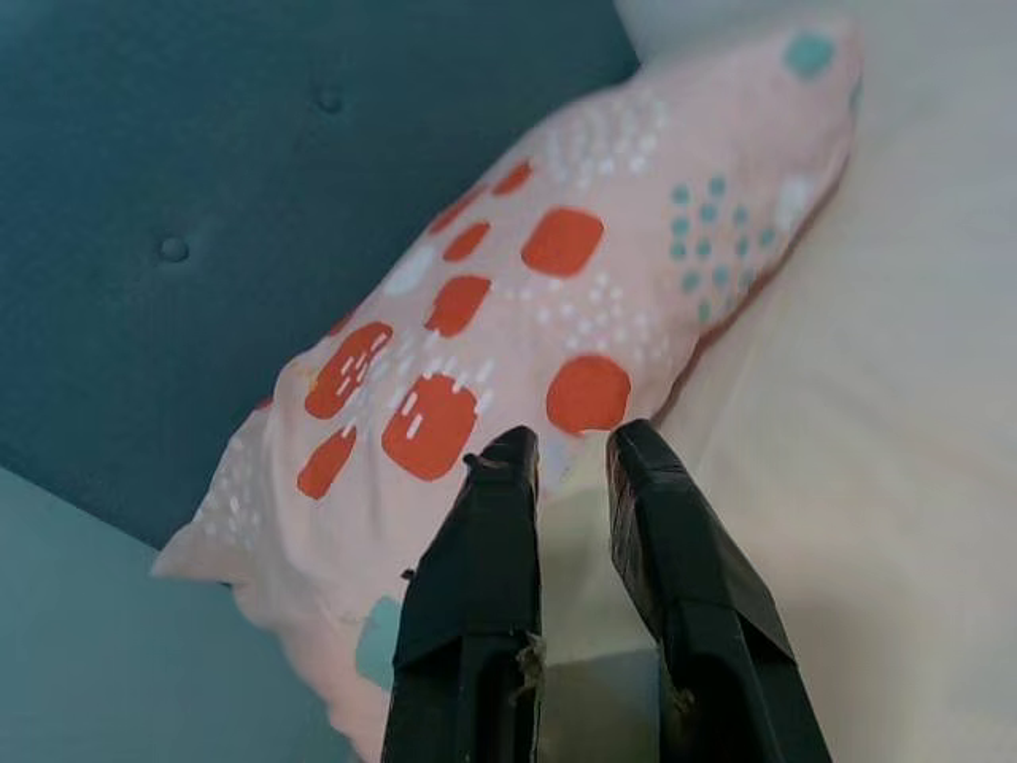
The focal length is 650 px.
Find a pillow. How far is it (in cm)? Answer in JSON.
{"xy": [556, 286], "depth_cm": 44.0}
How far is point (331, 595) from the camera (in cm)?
40.6
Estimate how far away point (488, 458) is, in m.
0.089
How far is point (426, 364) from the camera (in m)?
0.449
